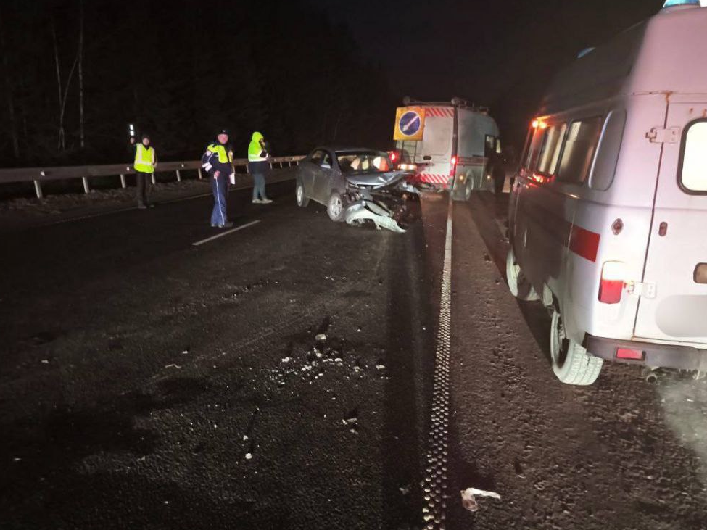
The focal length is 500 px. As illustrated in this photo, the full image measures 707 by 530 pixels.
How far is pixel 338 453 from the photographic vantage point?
3.15m

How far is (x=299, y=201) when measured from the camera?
1394 centimetres

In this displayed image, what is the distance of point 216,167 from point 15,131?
22.1 metres

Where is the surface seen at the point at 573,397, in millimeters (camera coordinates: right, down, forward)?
(1765, 1070, 4027)

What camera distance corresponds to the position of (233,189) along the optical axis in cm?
1964

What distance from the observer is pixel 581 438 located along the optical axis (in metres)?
3.44

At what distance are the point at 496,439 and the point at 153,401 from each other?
8.20 ft

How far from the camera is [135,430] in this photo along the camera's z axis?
327 centimetres

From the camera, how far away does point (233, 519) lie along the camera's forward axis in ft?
8.32

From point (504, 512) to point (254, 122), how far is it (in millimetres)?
44748

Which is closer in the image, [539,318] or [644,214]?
[644,214]

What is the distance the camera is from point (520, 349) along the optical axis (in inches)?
195

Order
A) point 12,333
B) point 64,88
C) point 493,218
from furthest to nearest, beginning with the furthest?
1. point 64,88
2. point 493,218
3. point 12,333

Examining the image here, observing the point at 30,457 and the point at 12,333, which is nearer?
the point at 30,457

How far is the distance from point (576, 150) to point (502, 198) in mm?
15308

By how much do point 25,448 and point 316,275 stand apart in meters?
4.55

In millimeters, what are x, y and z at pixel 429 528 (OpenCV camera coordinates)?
(396, 1373, 2556)

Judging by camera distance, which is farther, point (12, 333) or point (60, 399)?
point (12, 333)

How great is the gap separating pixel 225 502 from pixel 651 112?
3.48 meters

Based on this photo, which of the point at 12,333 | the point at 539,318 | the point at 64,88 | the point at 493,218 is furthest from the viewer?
the point at 64,88

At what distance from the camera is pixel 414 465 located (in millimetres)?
3053

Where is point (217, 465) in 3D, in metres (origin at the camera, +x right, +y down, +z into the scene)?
(-0.83, 1.23, 2.97)

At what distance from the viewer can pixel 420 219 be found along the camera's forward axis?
39.6ft
